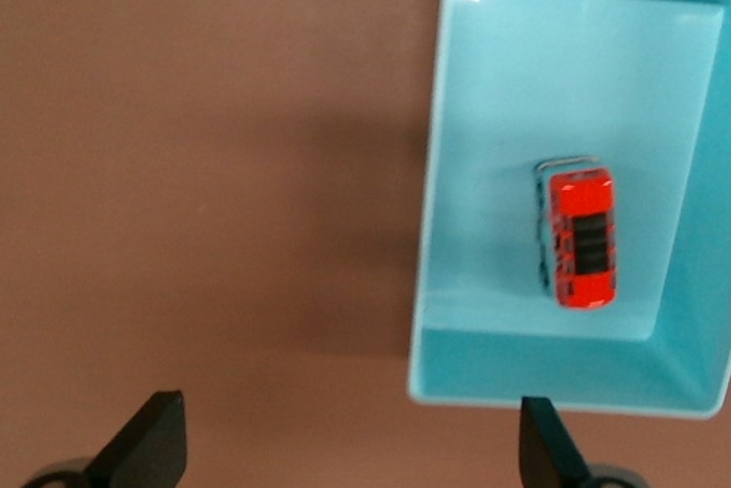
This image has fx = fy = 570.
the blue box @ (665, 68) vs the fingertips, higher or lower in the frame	higher
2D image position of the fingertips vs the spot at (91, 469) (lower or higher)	higher
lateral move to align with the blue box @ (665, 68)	23.3 cm right
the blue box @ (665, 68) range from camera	46.2 cm
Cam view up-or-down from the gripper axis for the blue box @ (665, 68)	up
